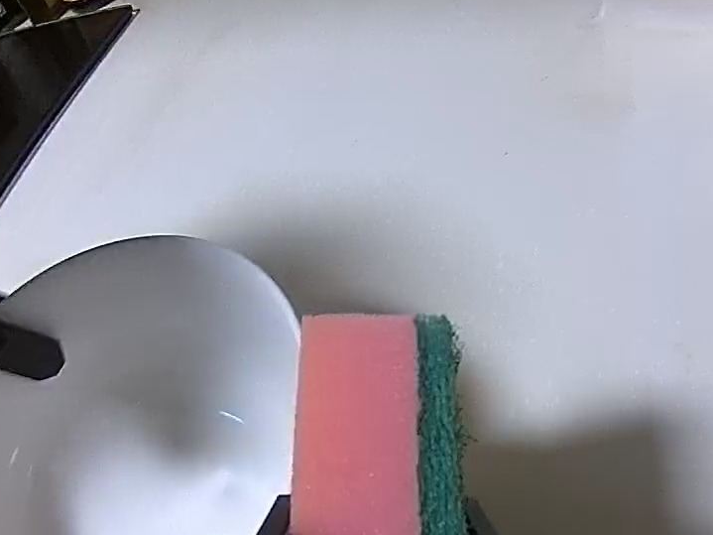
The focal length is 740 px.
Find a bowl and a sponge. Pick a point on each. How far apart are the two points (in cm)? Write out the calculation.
Bowl: pixel (158, 439), depth ≈ 24.3 cm
Sponge: pixel (378, 439), depth ≈ 12.4 cm
Difference across the image ≈ 7.7 cm
Depth difference = 24.3 - 12.4 = 11.9 cm
Straight-line distance = sqrt(difference across the image^2 + depth difference^2) = sqrt(7.7^2 + 11.9^2) = 14.2 cm
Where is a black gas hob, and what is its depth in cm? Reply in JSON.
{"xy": [37, 71], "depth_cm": 51.0}
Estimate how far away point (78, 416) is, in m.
0.23
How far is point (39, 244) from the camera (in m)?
0.39
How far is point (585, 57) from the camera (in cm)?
36.9
